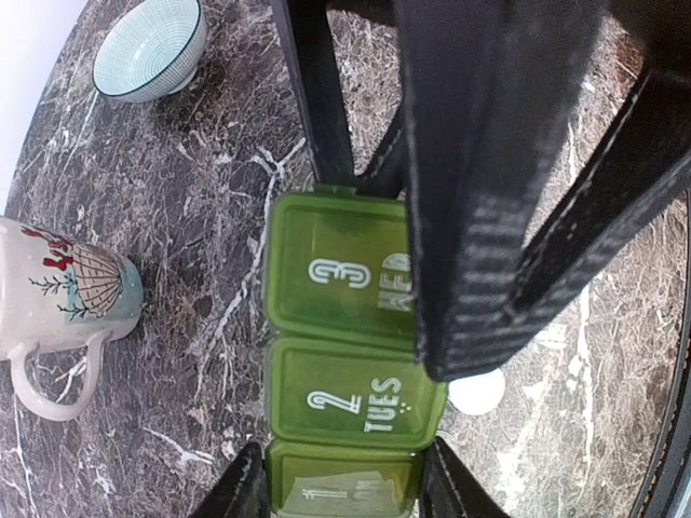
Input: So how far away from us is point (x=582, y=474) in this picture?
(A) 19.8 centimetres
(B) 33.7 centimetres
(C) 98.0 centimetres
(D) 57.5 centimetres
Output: A
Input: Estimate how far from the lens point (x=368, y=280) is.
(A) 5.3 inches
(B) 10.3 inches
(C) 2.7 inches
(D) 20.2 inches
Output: C
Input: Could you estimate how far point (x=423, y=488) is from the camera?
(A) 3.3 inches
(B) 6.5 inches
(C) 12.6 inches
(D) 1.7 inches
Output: A
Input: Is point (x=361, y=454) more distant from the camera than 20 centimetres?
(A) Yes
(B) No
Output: B
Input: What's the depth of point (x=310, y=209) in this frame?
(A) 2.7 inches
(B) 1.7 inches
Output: A
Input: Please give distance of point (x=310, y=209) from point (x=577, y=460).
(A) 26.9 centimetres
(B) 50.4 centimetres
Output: A
